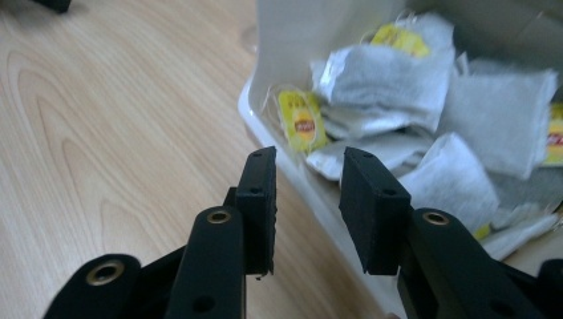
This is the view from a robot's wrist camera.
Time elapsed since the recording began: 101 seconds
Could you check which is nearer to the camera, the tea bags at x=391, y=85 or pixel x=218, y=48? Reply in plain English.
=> Comparing how far the tea bags at x=391, y=85 and pixel x=218, y=48 are from the camera, the nearer is the tea bags at x=391, y=85.
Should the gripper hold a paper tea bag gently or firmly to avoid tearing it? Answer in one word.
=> Gently
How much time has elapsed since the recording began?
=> 101 seconds
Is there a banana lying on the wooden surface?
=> No, there isn't.
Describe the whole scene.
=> A white container holding a pile of tea bags with yellow tags sits on a light wood-grain surface. The two dark jaws of a gripper reach in from the bottom of the view, over the container's edge.
